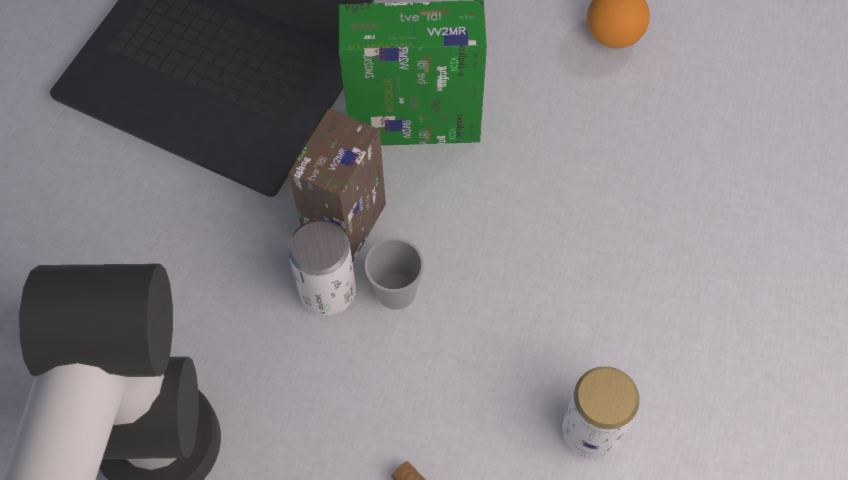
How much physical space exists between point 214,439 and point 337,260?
233mm

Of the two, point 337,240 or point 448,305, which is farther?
point 448,305

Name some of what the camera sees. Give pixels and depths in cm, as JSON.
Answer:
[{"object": "cup", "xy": [394, 271], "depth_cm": 132.3}]

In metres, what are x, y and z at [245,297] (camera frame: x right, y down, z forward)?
(-0.207, 0.067, 1.322)

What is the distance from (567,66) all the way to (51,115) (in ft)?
2.15

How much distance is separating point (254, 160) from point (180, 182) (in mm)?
94

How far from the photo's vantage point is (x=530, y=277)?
133.0cm

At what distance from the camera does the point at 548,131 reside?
4.646 ft

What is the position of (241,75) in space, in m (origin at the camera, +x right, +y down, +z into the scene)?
(-0.231, -0.208, 1.441)

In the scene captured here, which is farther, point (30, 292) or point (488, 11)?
point (488, 11)

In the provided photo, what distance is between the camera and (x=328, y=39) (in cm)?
145.3

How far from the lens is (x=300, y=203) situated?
1.25m

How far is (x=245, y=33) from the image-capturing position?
146.9cm

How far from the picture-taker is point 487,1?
1.50 metres

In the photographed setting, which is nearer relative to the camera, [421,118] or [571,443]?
[571,443]

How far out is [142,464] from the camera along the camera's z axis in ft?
3.88

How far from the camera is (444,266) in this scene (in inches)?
52.64

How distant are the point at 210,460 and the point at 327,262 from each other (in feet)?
0.81
